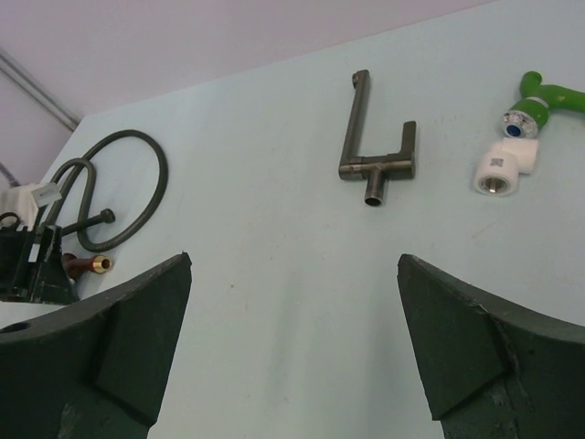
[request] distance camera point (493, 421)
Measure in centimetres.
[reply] 8.0 cm
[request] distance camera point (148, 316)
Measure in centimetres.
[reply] 10.7 cm
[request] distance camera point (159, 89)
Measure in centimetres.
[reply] 76.4 cm
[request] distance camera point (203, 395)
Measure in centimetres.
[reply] 36.0 cm
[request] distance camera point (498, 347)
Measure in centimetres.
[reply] 7.6 cm
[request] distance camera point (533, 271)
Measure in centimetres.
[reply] 30.5 cm
